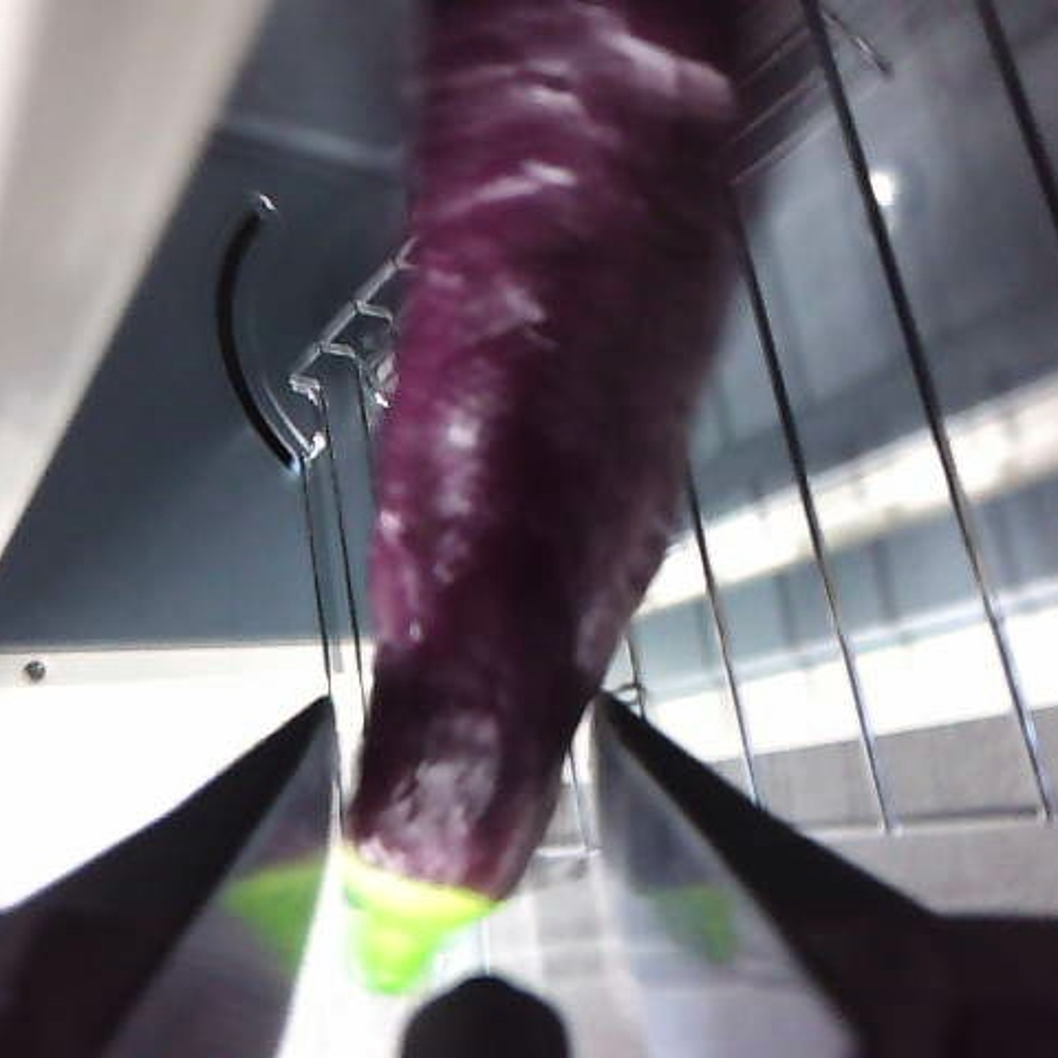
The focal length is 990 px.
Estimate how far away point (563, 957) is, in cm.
33.1
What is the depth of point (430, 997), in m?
0.360
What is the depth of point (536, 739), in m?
0.120
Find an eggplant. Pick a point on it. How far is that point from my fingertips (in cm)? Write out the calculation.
Where the fingertips would meet: at (471, 717), depth ≈ 13.4 cm
Eggplant: at (569, 230), depth ≈ 11.7 cm
Ahead = object depth - fingertip depth = 11.7 - 13.4 = -1.7 cm
Right of the fingertips ≈ 1.2 cm
Down from the fingertips ≈ -6.1 cm
Distance = sqrt(ahead^2 + right^2 + down^2) = sqrt((-1.7)^2 + 1.2^2 + (-6.1)^2) = 6.4 cm
